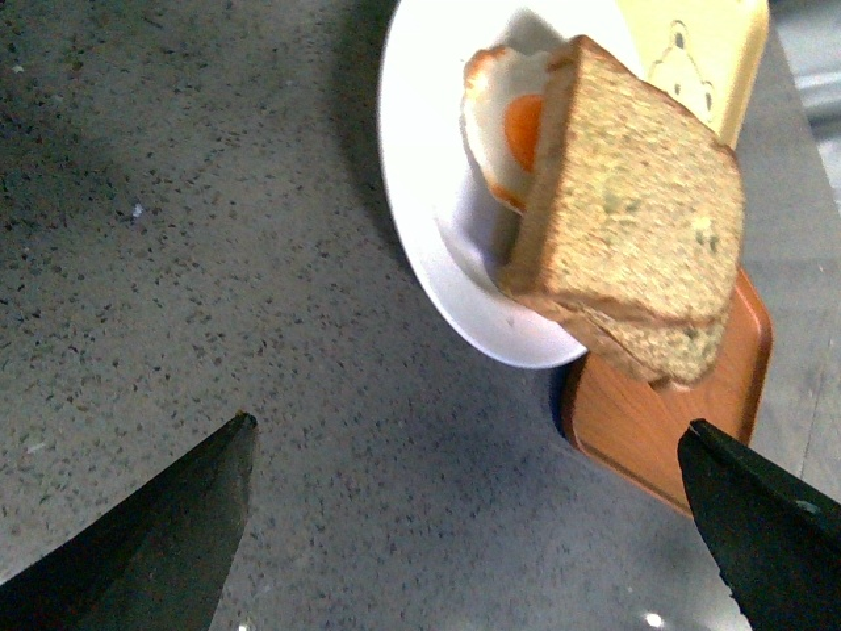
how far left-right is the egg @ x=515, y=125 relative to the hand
Something like 36 millimetres right.
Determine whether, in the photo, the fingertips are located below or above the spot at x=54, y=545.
In the photo, the fingertips are above the spot at x=54, y=545.
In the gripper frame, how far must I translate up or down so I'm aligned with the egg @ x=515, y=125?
It's 27 millimetres up in the gripper's frame.
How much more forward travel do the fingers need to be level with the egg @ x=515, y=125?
180 millimetres.
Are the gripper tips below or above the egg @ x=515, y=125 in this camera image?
The gripper tips appear below the egg @ x=515, y=125 in the camera image.
